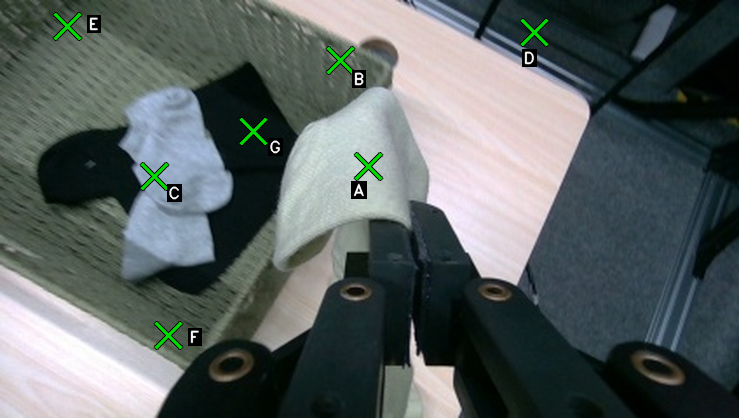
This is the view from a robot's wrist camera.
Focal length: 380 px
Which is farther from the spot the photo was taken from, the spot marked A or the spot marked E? the spot marked E
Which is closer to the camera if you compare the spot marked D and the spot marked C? the spot marked C
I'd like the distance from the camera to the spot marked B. approximately 315 mm
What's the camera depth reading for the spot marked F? approximately 271 mm
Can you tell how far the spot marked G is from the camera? approximately 387 mm
